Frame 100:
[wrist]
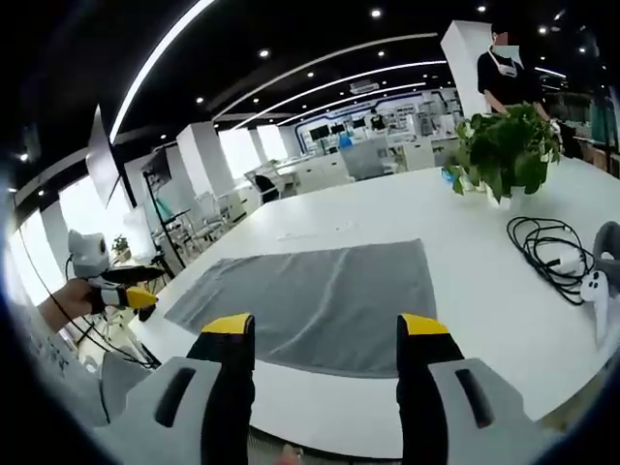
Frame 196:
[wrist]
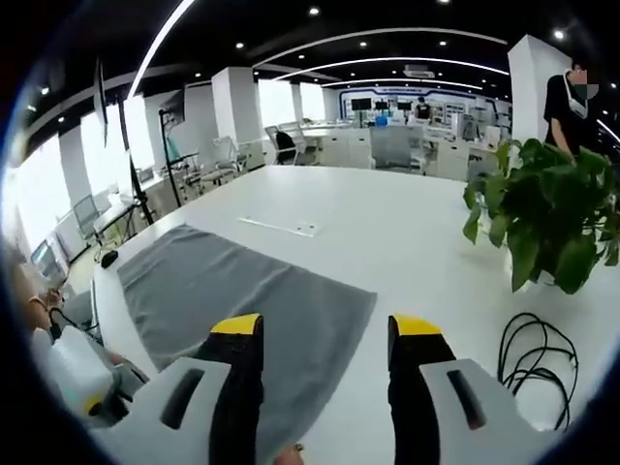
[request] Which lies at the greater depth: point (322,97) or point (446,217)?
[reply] Point (322,97).
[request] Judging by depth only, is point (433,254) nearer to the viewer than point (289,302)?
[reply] No.
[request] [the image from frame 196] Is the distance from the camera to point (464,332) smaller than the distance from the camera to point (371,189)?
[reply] Yes.
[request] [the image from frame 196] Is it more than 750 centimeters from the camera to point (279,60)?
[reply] No.
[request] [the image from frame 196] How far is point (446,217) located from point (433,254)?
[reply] approx 19 centimeters
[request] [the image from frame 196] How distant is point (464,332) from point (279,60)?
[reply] 585 centimeters
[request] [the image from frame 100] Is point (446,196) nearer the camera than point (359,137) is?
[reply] Yes.
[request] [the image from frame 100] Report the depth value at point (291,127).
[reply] 588 centimeters from the camera.
